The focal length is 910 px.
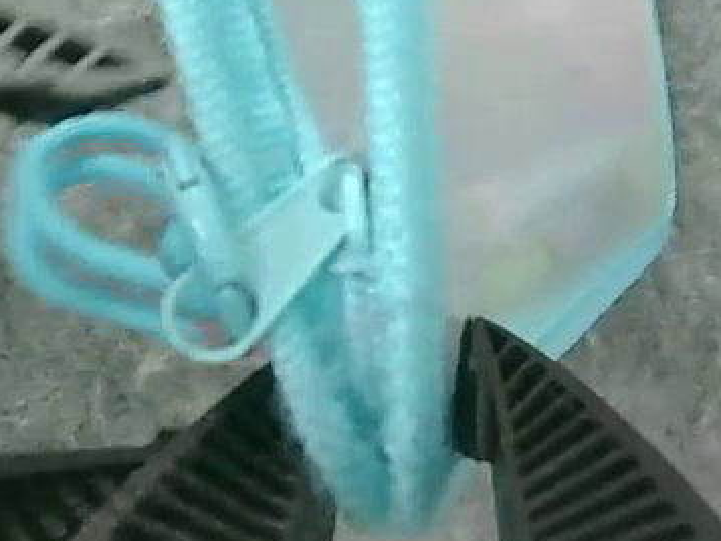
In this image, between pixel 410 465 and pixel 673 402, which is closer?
pixel 410 465

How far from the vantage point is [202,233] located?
11.2 cm

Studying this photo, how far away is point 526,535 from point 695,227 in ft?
0.709

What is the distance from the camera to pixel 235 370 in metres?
0.272

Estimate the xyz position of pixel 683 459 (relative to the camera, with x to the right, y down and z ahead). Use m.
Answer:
(0.102, 0.060, 0.287)

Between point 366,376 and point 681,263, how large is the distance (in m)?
0.196

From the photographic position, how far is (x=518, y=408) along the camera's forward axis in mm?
113

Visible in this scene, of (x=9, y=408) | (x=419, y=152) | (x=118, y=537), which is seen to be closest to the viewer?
(x=118, y=537)

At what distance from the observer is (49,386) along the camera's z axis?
0.267 m

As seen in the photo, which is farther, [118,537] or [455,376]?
[455,376]

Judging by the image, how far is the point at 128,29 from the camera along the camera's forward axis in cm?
26.7

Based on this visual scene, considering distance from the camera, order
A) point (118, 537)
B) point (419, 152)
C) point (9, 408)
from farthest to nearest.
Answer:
point (9, 408) → point (419, 152) → point (118, 537)

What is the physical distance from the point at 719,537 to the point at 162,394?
0.669 feet

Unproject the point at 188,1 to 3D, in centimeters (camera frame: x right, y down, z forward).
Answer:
(-1.9, -3.0, 10.4)

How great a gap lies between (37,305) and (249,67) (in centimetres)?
17.9

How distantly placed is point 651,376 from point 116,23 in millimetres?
194

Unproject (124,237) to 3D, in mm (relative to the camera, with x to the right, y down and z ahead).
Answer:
(-66, -10, 268)

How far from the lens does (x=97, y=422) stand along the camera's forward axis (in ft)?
0.883

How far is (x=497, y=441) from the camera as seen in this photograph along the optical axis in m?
0.113

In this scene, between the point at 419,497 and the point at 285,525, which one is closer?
the point at 285,525

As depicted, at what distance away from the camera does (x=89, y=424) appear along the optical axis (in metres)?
0.269

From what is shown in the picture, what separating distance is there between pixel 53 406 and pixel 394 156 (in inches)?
7.22

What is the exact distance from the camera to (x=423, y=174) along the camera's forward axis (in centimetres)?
11.7
